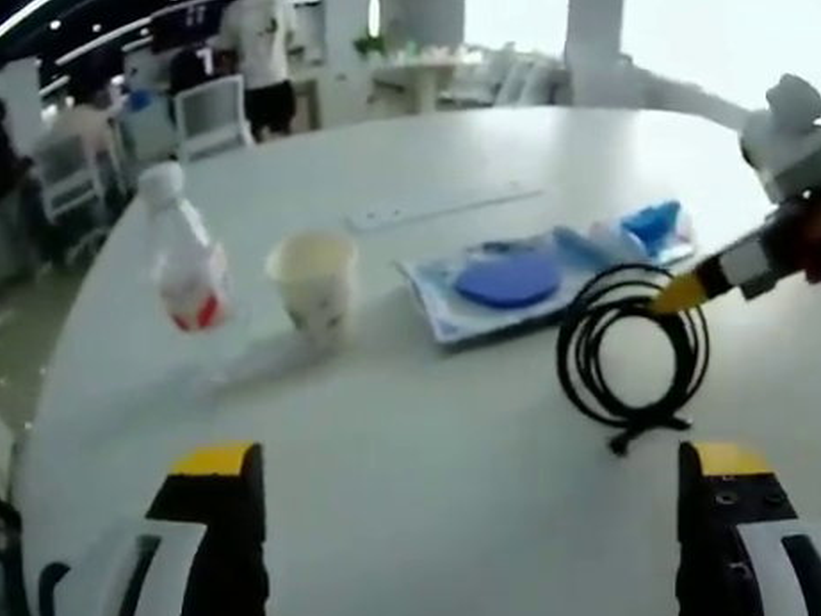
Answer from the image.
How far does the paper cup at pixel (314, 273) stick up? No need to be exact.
77 mm.

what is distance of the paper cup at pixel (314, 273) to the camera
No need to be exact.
287 mm.

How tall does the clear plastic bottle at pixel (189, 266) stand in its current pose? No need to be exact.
167 mm.

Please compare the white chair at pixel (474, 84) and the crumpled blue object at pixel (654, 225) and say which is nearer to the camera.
The crumpled blue object.

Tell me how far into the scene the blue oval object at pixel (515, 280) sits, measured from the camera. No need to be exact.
360 mm.

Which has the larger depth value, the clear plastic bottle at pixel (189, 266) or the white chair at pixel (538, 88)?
The white chair.

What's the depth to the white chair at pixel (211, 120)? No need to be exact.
1603 mm.

